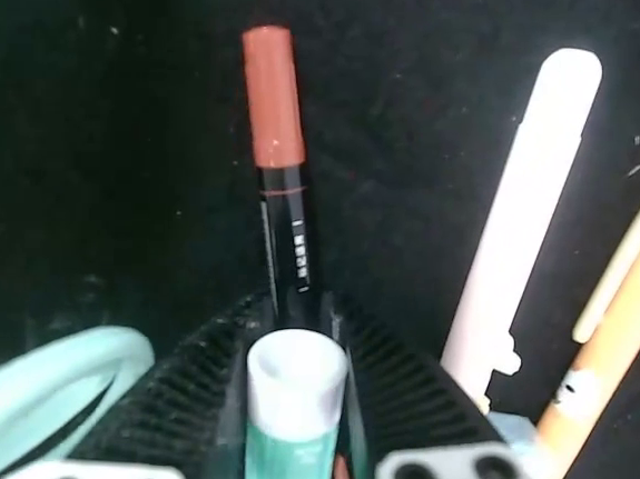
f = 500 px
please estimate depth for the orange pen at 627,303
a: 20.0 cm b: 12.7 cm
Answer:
b
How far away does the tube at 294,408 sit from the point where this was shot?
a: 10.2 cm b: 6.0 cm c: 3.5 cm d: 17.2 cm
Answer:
a
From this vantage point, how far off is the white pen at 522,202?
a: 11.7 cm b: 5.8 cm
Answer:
a
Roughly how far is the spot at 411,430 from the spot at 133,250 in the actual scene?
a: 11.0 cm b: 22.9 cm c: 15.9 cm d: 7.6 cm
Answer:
d
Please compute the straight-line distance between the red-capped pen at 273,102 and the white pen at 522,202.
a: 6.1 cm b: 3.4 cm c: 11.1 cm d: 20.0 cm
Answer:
a
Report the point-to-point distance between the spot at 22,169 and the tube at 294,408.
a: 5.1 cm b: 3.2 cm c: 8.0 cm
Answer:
c
